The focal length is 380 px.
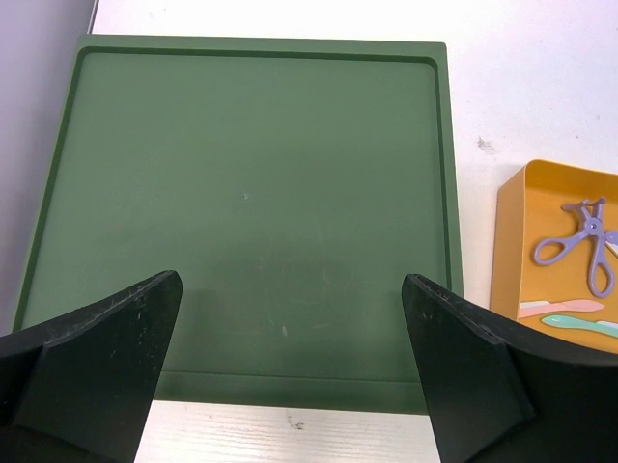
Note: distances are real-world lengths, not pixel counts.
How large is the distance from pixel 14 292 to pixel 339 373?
1.399 feet

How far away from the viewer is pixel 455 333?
0.324 ft

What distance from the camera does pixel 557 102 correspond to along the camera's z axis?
445 mm

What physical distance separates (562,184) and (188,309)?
0.410m

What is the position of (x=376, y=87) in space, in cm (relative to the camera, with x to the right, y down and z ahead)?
(3.8, -8.2, 20.4)

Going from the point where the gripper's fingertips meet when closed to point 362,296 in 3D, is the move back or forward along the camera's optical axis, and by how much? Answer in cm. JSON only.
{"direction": "forward", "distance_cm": 2.5}

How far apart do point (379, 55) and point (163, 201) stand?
14.0 cm

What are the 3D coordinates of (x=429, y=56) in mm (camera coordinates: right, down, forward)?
(68, -100, 206)

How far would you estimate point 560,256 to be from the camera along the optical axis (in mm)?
389

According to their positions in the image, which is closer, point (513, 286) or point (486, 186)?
point (513, 286)

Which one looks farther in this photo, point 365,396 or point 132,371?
point 365,396

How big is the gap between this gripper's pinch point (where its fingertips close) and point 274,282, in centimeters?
2.9

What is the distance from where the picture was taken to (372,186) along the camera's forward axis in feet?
0.618

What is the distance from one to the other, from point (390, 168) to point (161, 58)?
142 mm

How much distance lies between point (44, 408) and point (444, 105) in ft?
0.670

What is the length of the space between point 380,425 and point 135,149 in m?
0.315

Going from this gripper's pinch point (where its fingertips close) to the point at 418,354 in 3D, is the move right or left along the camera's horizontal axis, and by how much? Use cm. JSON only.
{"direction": "right", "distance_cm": 4.5}

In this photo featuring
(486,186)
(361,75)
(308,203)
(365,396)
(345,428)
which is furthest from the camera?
(486,186)

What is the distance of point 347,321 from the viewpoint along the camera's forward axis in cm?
17.1

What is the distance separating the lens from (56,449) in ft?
0.258

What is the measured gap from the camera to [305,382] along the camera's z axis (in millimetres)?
165

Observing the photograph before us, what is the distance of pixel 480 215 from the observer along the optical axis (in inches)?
16.05

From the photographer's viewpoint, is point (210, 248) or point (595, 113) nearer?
point (210, 248)

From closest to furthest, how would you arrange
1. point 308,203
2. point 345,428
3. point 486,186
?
1. point 308,203
2. point 345,428
3. point 486,186

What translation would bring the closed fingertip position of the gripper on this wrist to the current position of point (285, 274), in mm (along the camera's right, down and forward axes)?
(-4, 0, 28)

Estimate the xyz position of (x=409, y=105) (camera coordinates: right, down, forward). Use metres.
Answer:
(0.056, -0.071, 0.201)

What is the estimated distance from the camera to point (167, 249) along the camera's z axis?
0.181m
